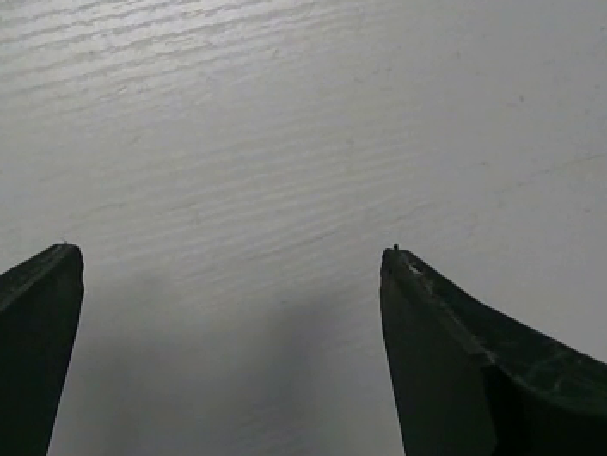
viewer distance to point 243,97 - 21 centimetres.
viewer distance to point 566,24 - 22 centimetres.
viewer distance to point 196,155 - 21 centimetres.
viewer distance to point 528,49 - 22 centimetres.
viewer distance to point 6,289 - 11 centimetres.
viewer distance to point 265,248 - 21 centimetres.
